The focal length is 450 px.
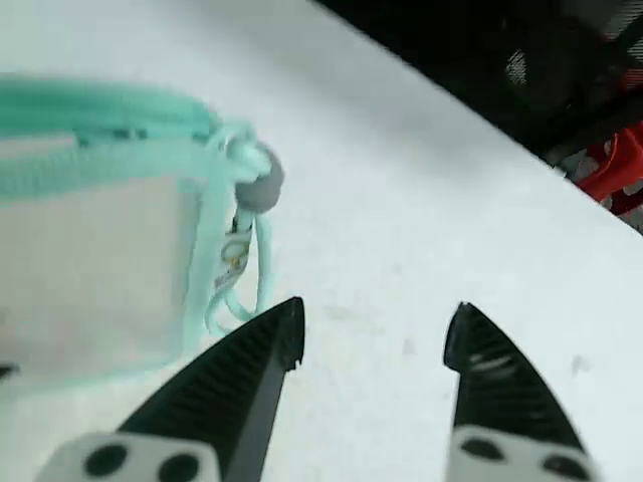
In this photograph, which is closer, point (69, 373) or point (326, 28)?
point (69, 373)

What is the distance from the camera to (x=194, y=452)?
77 mm

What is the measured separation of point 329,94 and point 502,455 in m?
0.377

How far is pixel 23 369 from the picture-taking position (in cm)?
25.7

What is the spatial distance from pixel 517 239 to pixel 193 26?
1.133 feet

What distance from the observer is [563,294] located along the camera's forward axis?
0.405 metres

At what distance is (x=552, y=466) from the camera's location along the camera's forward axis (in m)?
0.074

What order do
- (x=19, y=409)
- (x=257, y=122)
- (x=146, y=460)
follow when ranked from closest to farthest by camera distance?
(x=146, y=460) < (x=19, y=409) < (x=257, y=122)

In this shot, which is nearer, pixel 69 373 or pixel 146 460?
pixel 146 460

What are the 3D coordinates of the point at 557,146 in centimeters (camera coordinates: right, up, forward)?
(25.2, 10.7, 51.0)

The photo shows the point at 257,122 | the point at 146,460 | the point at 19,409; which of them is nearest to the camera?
the point at 146,460

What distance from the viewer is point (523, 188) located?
439 millimetres

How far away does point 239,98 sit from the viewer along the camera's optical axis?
0.379 m

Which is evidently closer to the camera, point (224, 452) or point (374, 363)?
point (224, 452)

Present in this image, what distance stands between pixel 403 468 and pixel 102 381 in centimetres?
19.8

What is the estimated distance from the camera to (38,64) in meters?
0.336

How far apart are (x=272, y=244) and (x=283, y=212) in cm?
2.9

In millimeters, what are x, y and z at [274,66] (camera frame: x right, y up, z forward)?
(-51, 156, 406)

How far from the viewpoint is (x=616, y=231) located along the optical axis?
1.505ft

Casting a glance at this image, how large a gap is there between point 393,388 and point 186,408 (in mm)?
253

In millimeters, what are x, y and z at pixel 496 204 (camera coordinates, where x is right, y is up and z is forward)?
(152, 34, 420)

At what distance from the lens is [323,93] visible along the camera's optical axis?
0.409 m

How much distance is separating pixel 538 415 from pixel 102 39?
0.405 m
